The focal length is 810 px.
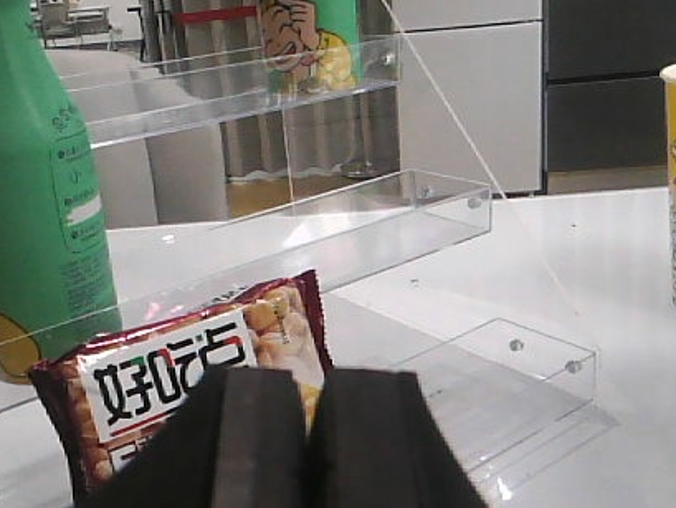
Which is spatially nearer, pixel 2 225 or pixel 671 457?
pixel 2 225

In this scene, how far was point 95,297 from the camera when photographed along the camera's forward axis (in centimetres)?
37.5

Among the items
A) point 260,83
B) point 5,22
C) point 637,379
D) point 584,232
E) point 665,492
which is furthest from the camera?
point 584,232

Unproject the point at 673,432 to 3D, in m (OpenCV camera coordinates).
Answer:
(0.190, 0.101, 0.472)

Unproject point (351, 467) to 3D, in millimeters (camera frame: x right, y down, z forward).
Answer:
(1, 23, 89)

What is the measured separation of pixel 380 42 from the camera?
0.54 metres

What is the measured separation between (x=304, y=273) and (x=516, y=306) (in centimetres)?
29.2

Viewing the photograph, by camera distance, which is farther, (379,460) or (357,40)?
(357,40)

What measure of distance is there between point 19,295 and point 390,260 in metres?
0.22

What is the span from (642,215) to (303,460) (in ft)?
2.61

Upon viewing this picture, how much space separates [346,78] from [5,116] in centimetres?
24.5

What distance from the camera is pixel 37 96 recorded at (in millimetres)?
343

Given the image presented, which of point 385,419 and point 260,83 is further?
point 260,83

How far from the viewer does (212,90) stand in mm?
469

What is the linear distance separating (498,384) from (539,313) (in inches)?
4.63

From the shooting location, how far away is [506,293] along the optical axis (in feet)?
2.22

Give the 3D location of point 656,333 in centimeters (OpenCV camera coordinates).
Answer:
(22.7, 5.6, 58.9)

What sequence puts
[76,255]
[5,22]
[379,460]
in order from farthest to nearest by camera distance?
[76,255] > [5,22] > [379,460]

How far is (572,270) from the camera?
712 mm

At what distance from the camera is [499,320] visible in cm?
62.8

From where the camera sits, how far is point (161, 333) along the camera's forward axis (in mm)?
354

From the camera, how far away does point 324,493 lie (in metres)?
0.09

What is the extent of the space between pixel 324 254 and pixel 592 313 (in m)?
0.27
